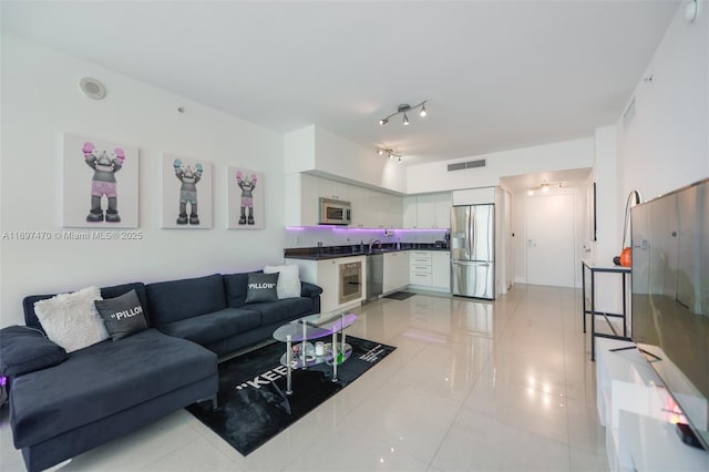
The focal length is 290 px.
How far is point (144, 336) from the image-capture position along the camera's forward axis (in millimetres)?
2418

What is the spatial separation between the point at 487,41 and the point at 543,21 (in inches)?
14.4

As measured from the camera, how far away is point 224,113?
12.0ft

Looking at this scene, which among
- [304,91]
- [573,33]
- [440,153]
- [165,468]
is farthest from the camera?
[440,153]

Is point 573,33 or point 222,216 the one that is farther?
point 222,216

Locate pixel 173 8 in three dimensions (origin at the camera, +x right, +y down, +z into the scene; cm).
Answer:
(-122, -154, 196)

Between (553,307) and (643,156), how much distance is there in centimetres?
293

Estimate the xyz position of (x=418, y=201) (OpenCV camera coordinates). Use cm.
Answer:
(148, -81, 674)

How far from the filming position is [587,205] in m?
5.56

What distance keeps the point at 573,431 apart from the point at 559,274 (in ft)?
19.0

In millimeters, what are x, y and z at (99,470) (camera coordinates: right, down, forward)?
(-1415, 1298, 1606)

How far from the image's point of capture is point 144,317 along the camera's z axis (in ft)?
8.63

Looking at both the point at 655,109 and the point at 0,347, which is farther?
the point at 655,109

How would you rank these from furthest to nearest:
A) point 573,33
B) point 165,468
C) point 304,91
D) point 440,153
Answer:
point 440,153
point 304,91
point 573,33
point 165,468

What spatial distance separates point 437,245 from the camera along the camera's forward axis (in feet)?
21.9

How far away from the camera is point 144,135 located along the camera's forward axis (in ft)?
9.82

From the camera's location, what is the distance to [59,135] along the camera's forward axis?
249 centimetres

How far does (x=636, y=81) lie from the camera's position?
2.86 m

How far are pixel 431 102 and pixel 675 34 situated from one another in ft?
6.19

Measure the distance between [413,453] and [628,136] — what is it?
3980mm

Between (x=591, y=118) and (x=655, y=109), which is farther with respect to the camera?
(x=591, y=118)

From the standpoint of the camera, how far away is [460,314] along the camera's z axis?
4.55 meters

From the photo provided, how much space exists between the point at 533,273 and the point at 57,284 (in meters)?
8.19
